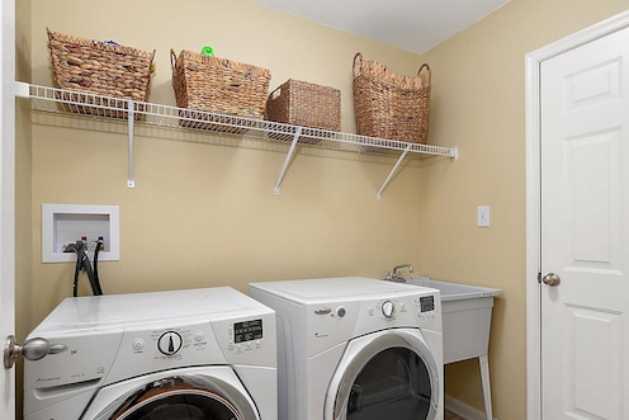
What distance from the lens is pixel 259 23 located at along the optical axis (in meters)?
2.27

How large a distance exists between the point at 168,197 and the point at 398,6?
169cm

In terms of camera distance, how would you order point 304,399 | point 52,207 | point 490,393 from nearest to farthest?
point 304,399 → point 52,207 → point 490,393

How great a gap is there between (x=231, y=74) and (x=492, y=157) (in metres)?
1.53

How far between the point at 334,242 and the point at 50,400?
1651mm

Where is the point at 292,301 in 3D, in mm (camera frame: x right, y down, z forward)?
(-87, 366, 1506)

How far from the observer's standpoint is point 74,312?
1345 millimetres

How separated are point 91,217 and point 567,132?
235cm

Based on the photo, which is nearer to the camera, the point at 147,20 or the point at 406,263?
the point at 147,20

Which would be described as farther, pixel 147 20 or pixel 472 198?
pixel 472 198

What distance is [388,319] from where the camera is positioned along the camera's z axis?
5.07 ft

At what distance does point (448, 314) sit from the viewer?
1950mm

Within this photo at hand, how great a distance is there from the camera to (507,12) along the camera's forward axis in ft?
7.26

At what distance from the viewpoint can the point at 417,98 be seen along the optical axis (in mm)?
2352

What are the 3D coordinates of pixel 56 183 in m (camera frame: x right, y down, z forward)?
(-1.15, -0.11, 1.75)

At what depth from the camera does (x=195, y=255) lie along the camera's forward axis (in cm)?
201

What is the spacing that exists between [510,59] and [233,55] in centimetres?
156

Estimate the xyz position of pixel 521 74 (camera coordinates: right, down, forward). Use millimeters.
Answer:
(1143, -742, 2113)

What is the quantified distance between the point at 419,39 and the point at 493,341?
6.61 ft

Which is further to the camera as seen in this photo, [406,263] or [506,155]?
[406,263]

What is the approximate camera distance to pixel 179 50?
2.04 m

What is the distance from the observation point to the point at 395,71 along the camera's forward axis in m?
2.75

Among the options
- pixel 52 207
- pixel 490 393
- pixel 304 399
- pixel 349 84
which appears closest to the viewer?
pixel 304 399
